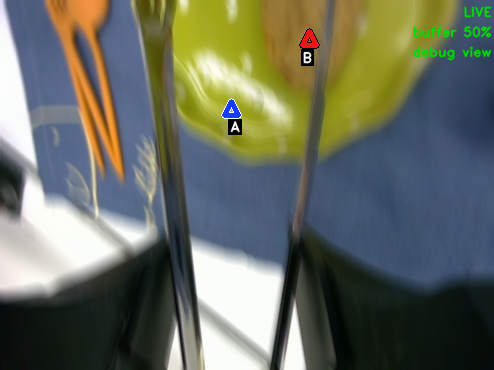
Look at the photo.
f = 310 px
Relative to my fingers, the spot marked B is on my right.
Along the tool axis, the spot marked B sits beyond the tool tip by 3.9 inches.
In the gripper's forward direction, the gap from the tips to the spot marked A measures 4.2 inches.
